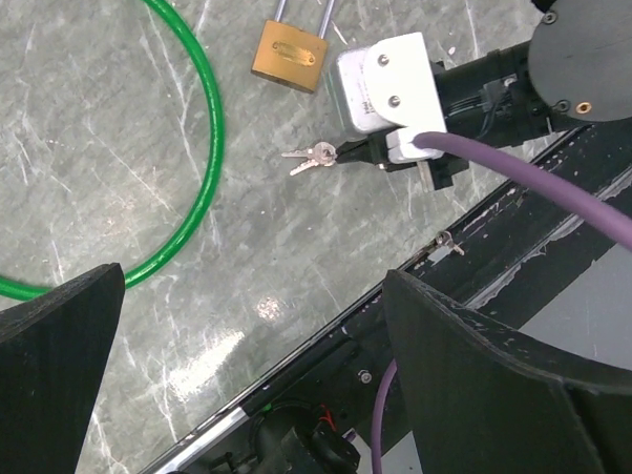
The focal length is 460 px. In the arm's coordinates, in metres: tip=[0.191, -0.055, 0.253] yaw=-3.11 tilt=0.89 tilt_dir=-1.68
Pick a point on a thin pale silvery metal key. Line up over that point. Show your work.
Thin pale silvery metal key: at (320, 156)
Going straight down, the gripper lands at: (215, 241)
Gap right in the picture ≈ 0.090 m
Gap up in the picture ≈ 0.075 m
Picture right, in the arm's axes = (cos(yaw), sin(yaw)) = (cos(-3.11), sin(-3.11)) = (-1.000, -0.032)
Picture up, in the arm's axes = (-sin(yaw), cos(yaw)) = (0.032, -1.000)
Move = gap right · picture right + gap up · picture up = 0.090 · (-1.000, -0.032) + 0.075 · (0.032, -1.000) = (-0.088, -0.078) m
New position = tip + move = (0.191, -0.055) + (-0.088, -0.078) = (0.103, -0.133) m
Length of the move = √((-0.088)² + (-0.078)²) = 0.118 m
Lined up already (within 0.02 m)? 0.118 ≥ 0.02, so no
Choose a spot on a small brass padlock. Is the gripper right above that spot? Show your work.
Small brass padlock: at (290, 59)
Going straight down, the gripper lands at: (215, 241)
Gap right in the picture ≈ 0.059 m
Gap up in the picture ≈ 0.154 m
Picture right, in the arm's axes = (cos(yaw), sin(yaw)) = (cos(-3.11), sin(-3.11)) = (-1.000, -0.032)
Picture up, in the arm's axes = (-sin(yaw), cos(yaw)) = (0.032, -1.000)
Move = gap right · picture right + gap up · picture up = 0.059 · (-1.000, -0.032) + 0.154 · (0.032, -1.000) = (-0.054, -0.156) m
New position = tip + move = (0.191, -0.055) + (-0.054, -0.156) = (0.137, -0.211) m
Length of the move = √((-0.054)² + (-0.156)²) = 0.165 m
Lined up (within 0.02 m)? 0.165 ≥ 0.02, so no
